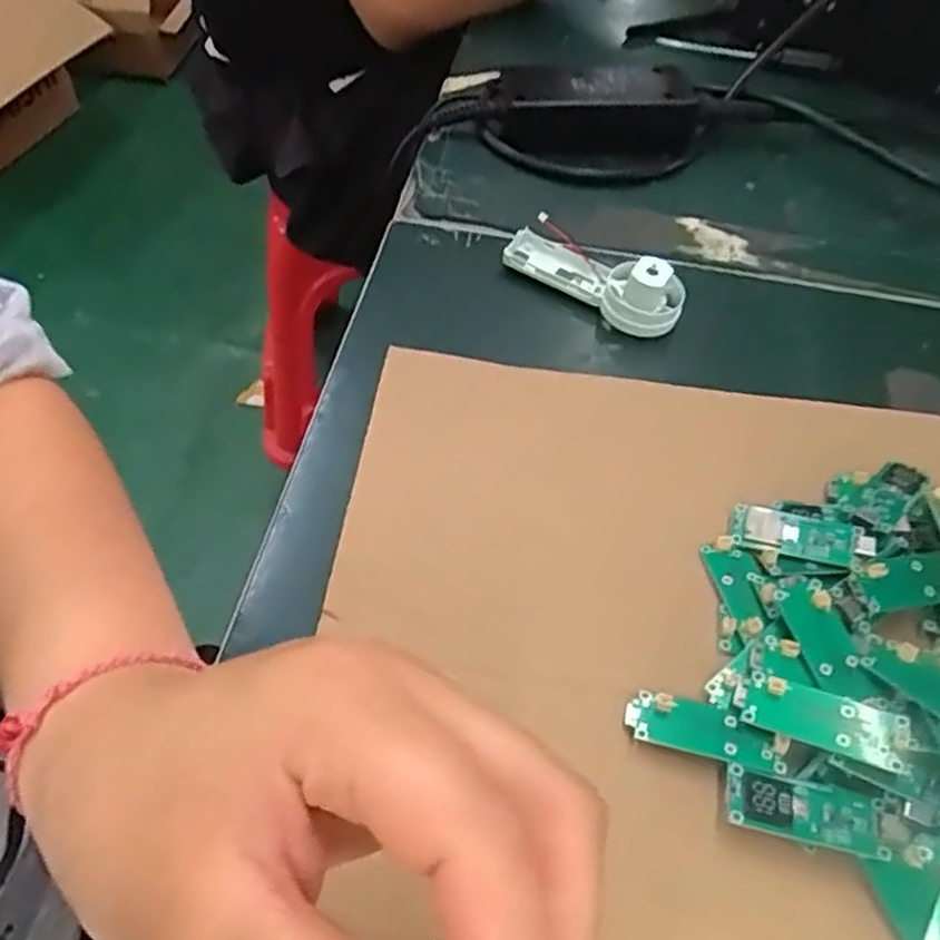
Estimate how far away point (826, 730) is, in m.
0.248
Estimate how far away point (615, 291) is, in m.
0.376
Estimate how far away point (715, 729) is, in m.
0.251
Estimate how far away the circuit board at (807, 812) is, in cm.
23.7
